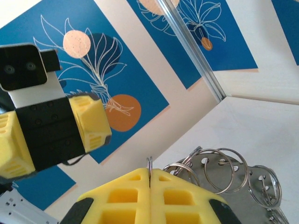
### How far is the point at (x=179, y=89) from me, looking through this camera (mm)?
853 millimeters

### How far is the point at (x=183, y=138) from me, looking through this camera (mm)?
796 millimeters

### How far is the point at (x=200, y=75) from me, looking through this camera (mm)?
871 millimeters

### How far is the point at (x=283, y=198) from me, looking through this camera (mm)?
382 millimeters

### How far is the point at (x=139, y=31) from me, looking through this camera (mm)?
759 millimeters

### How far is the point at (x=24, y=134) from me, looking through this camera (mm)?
181 millimeters

